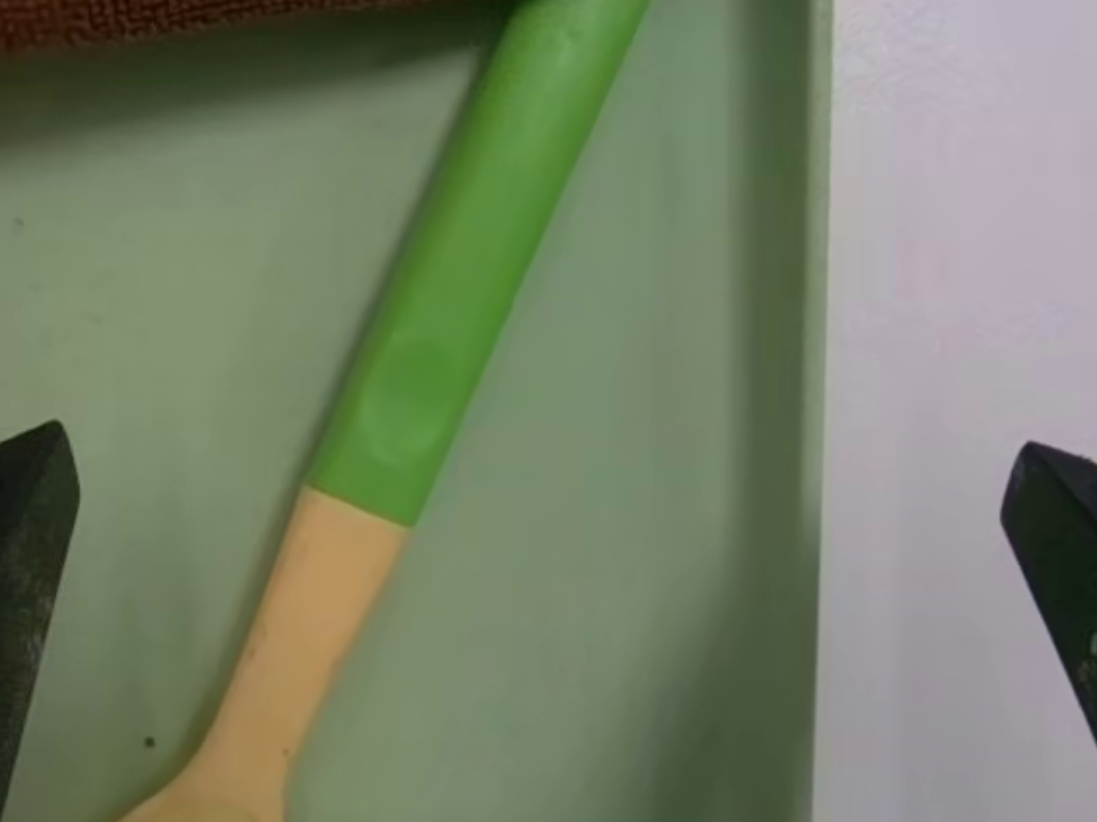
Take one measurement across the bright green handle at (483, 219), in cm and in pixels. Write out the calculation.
True size: about 1.4 cm
Edge pixels: (427, 195), (537, 244)
Apparent size = sqrt((537 - 427)^2 + (244 - 195)^2) = 120 px
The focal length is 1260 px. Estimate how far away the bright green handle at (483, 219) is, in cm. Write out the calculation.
Distance = focal length * true size / apparent size = 1260 * 1.4 / 120 = 14.7 cm
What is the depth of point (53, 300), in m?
0.156
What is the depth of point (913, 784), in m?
0.178
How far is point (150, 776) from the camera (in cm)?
16.9
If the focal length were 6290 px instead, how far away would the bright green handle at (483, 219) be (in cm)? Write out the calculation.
Distance = focal length * true size / apparent size = 6290 * 1.4 / 120 = 73.4 cm
